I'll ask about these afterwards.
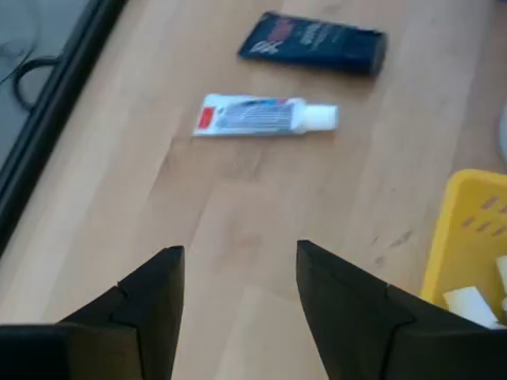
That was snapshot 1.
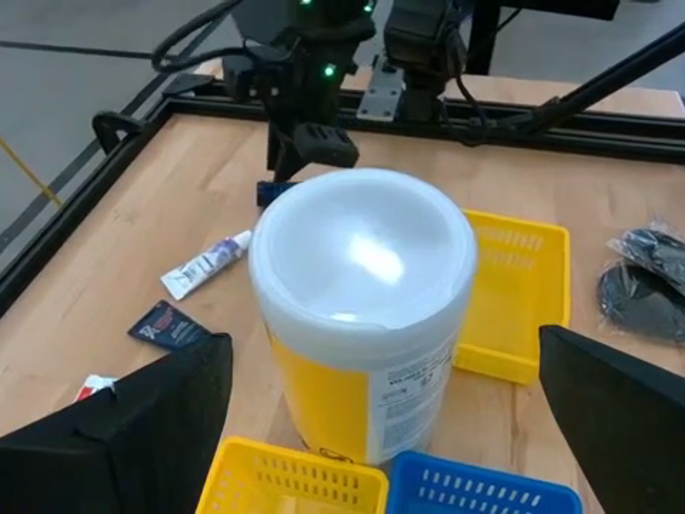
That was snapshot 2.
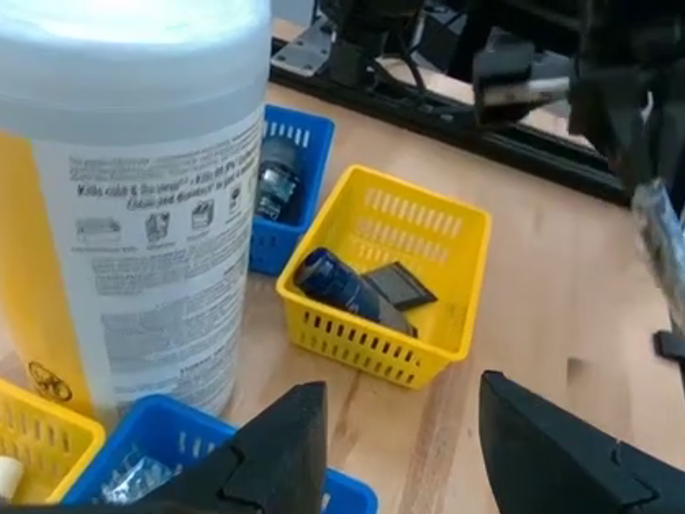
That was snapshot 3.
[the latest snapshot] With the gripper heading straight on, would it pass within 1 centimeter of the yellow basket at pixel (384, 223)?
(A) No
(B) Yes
A

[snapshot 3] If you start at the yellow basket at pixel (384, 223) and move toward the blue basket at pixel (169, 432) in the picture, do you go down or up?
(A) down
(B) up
A

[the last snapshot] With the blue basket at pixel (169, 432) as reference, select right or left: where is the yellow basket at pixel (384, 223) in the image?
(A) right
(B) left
A

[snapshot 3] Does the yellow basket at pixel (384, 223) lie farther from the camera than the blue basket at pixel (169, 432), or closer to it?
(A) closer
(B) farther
B

